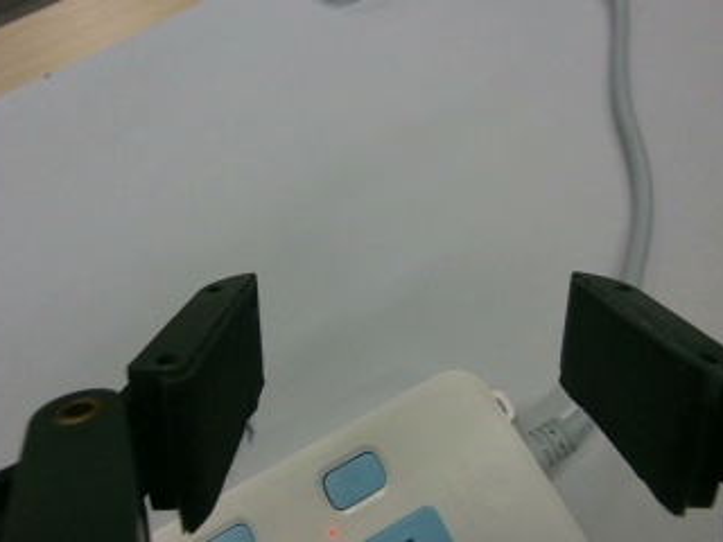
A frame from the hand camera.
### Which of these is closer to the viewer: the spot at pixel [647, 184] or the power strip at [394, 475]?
The power strip at [394, 475].

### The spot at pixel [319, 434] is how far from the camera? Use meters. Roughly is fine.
0.18 m.

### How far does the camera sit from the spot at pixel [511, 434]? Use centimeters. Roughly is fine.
15 cm.

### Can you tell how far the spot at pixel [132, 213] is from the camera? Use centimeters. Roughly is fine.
23 cm.

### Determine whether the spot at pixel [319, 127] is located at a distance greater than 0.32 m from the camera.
No.

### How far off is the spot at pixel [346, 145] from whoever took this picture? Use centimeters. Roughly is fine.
24 cm.

